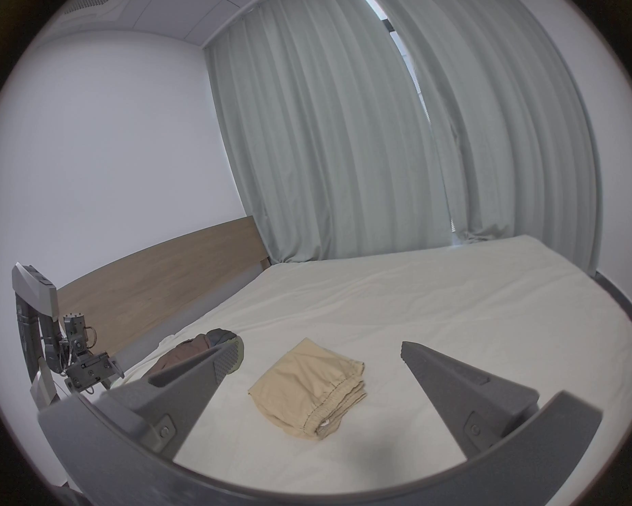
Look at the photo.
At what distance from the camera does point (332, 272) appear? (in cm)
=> About 106.2 centimetres.
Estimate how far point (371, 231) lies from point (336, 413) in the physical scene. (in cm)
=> 104.0 centimetres or so.
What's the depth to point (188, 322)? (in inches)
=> Point (188, 322) sits about 35.0 inches away.
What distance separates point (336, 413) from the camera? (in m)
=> Its depth is about 0.282 metres.
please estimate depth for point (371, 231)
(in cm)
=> Estimated at 114.7 centimetres.
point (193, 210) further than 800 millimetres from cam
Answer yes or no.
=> yes
